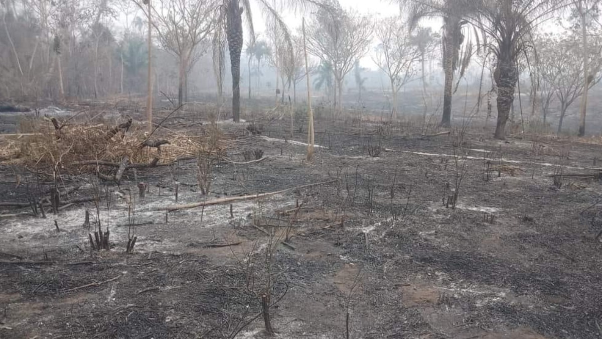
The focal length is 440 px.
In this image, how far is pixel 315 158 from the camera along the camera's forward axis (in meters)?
8.96

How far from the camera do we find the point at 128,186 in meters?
6.27

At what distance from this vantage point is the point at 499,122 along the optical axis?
553 inches

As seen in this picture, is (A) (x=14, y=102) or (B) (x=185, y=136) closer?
(B) (x=185, y=136)

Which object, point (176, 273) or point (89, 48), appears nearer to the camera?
point (176, 273)

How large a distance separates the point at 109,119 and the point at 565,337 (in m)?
11.1

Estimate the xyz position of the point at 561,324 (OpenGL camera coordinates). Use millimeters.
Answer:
(1694, -1006, -2875)

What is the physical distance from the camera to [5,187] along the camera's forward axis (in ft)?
19.2

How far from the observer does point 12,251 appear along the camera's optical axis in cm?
379

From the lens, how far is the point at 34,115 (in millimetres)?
15828

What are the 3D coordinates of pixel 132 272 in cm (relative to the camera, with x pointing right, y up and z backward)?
(-131, -80, -343)

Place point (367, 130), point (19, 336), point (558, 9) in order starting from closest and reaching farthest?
point (19, 336) < point (558, 9) < point (367, 130)

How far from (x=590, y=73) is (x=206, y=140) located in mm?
22179

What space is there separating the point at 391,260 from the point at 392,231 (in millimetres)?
761

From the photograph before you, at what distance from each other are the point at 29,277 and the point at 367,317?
250cm

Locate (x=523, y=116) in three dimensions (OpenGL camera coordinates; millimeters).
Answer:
(14391, 3432, -28484)

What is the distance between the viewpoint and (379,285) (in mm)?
3404

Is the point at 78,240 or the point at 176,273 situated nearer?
the point at 176,273

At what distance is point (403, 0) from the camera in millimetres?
15492

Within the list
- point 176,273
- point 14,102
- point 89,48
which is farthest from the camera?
point 89,48

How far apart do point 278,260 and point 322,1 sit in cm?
1133

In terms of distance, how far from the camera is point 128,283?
3.26m

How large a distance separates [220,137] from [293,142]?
8.04ft
